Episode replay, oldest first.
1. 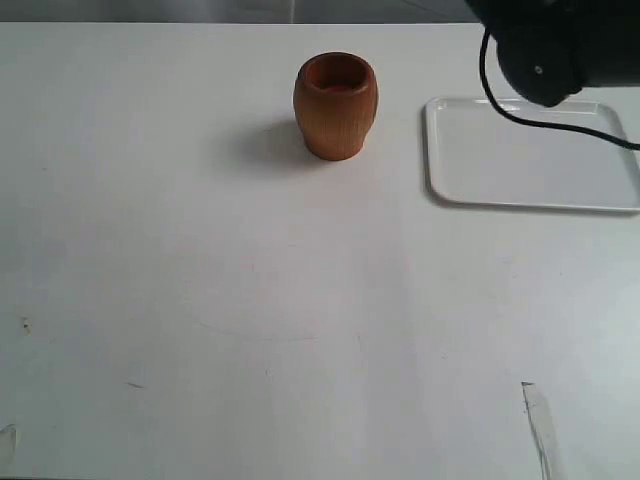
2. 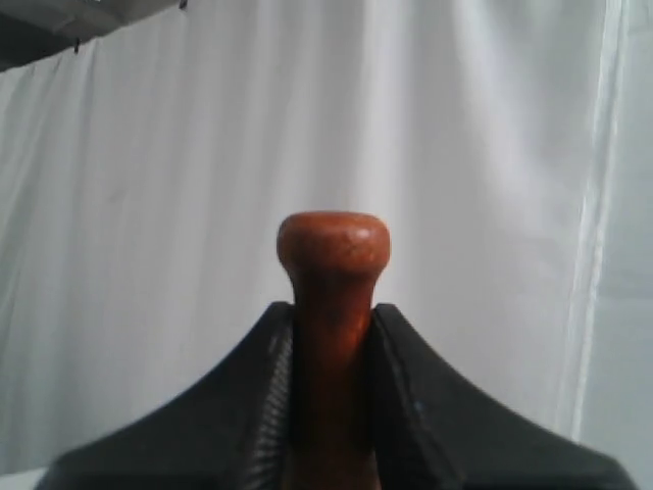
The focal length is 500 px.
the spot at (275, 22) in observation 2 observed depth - 751 mm
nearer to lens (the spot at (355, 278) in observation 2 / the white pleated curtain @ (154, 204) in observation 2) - the spot at (355, 278) in observation 2
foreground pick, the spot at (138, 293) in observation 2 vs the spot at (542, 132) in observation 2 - the spot at (542, 132) in observation 2
